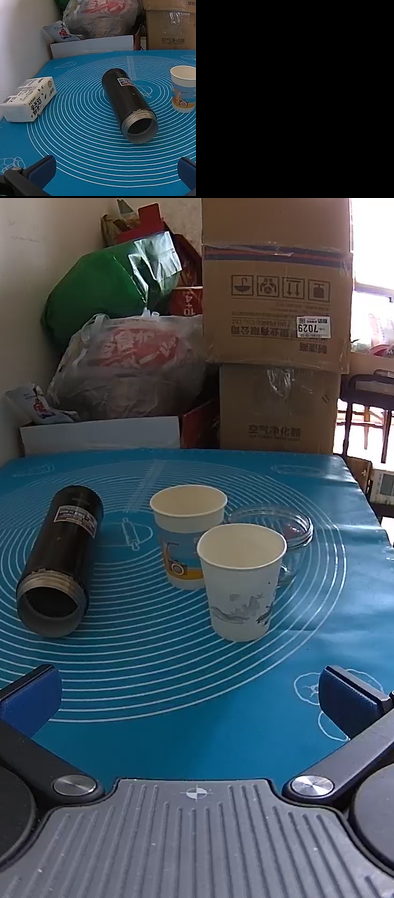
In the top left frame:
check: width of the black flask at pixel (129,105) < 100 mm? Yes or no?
yes
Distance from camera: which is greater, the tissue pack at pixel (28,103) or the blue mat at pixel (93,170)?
the tissue pack
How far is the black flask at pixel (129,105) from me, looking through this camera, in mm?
297 mm
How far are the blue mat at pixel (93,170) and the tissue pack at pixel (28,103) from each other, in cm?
19.9 cm
